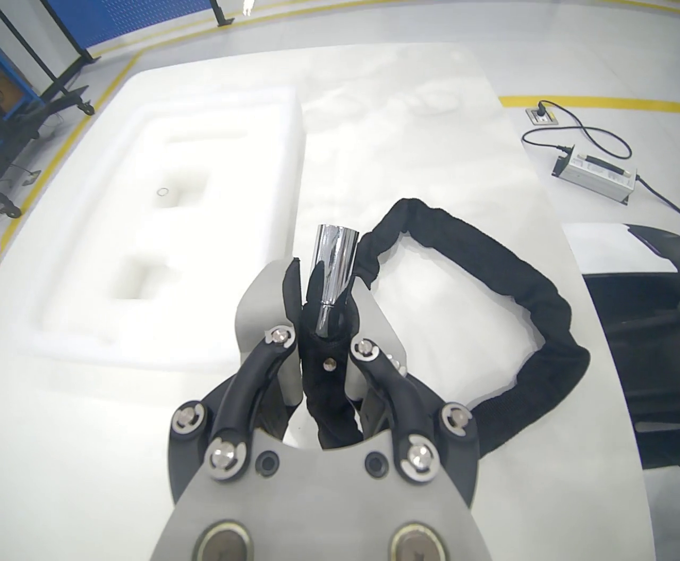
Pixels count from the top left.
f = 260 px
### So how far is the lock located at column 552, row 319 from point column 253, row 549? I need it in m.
0.207 m

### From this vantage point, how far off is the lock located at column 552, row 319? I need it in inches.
6.5 in

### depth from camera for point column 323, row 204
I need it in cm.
25.9 cm

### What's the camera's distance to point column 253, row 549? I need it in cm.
4.9 cm

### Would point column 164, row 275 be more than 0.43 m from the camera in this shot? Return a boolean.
false

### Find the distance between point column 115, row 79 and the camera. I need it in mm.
2020 mm

